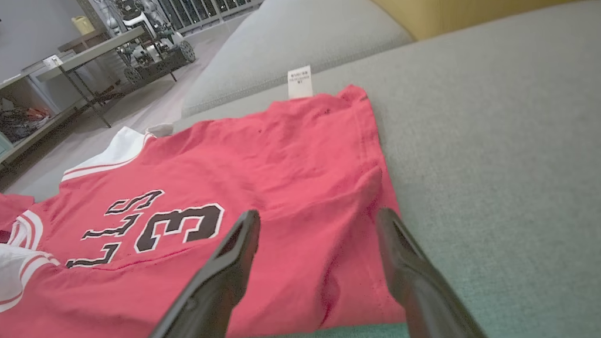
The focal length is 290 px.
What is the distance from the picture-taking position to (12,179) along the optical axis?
1971mm

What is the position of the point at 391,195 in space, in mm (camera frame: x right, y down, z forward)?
(58, 17, 180)

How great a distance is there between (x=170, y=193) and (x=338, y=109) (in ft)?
0.578

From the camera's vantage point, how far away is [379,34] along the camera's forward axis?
624mm

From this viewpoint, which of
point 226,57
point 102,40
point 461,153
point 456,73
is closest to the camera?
point 461,153

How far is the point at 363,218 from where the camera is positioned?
0.169 metres

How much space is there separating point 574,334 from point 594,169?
10.3 centimetres

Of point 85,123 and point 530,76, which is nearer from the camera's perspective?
point 530,76

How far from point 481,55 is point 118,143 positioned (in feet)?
1.508

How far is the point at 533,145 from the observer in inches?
7.36

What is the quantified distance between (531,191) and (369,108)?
0.449ft

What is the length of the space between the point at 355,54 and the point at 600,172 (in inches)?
19.80

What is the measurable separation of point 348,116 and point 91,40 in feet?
11.298

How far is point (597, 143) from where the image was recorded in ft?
0.565

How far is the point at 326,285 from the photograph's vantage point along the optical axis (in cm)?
14.7

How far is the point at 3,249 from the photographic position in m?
0.234

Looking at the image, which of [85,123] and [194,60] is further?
[194,60]

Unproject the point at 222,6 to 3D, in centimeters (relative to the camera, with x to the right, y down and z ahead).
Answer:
(-98.4, -205.3, 385.7)

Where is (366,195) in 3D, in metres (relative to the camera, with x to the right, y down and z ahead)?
(0.039, 0.016, 0.168)

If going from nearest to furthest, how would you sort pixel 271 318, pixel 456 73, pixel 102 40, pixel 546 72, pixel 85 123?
pixel 271 318 → pixel 546 72 → pixel 456 73 → pixel 85 123 → pixel 102 40

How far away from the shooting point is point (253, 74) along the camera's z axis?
2.155ft

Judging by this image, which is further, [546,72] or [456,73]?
[456,73]

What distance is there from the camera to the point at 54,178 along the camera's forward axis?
18.23 inches
